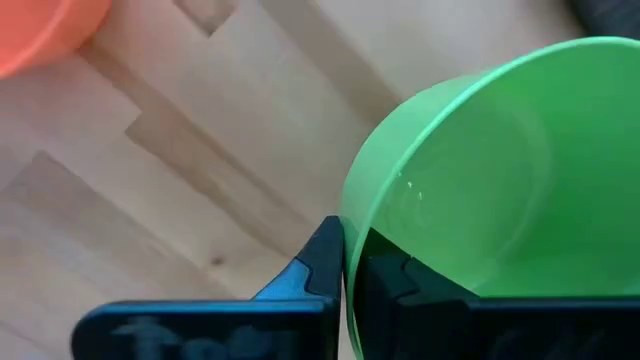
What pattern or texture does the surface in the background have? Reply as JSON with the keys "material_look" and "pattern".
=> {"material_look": "wood", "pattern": "light and darker strips running diagonally"}
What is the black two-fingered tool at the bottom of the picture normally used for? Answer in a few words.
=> gripping and picking things up
Of the two, the surface at (178, 261) and the green mini bowl at pixel (480, 180), which is closest to the camera?
=> green mini bowl at pixel (480, 180)
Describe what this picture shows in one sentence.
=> A black gripper holds the rim of a tilted green cup or bowl above a wooden surface, with part of an orange container in the top left corner.
